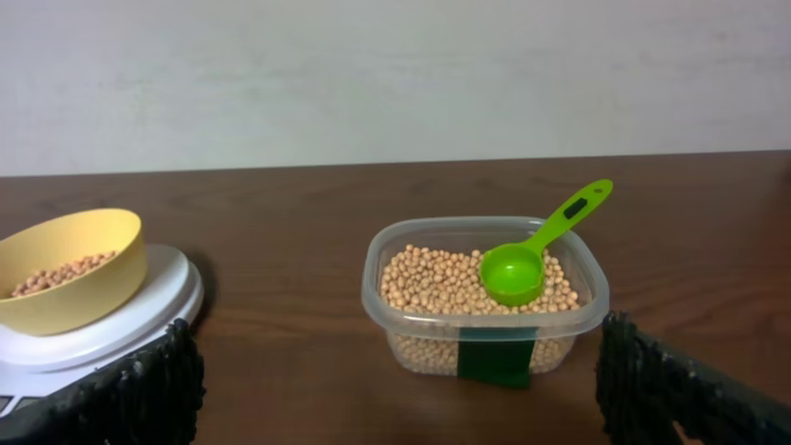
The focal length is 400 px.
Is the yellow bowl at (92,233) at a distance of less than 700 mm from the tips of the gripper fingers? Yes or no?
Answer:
yes
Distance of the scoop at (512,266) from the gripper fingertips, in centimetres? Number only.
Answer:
21.3
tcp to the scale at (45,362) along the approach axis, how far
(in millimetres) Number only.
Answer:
134
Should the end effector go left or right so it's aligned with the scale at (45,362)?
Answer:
left
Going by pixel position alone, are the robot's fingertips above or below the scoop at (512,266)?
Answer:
below
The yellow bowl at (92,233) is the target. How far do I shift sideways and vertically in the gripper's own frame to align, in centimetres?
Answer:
left 26.6 and down 8.5
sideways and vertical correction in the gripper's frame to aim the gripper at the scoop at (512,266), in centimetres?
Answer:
right 8.6 and down 7.9
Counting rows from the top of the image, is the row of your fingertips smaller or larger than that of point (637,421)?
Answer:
smaller
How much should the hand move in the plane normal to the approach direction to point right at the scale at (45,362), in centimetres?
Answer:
left 23.9 and down 13.1
